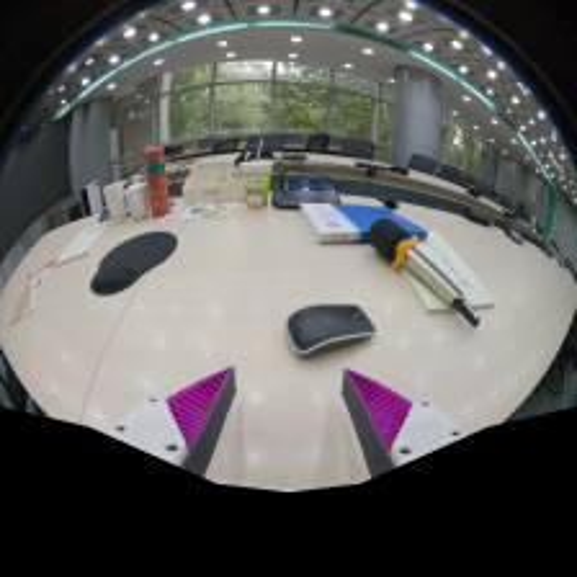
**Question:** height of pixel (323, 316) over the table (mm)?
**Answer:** around 28 millimetres

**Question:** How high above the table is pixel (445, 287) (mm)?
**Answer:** around 36 millimetres

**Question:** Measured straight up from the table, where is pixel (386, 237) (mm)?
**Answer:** around 54 millimetres

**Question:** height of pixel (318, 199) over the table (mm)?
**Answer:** around 28 millimetres

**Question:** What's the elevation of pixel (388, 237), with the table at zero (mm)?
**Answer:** around 56 millimetres

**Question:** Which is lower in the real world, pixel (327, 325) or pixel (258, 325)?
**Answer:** pixel (258, 325)

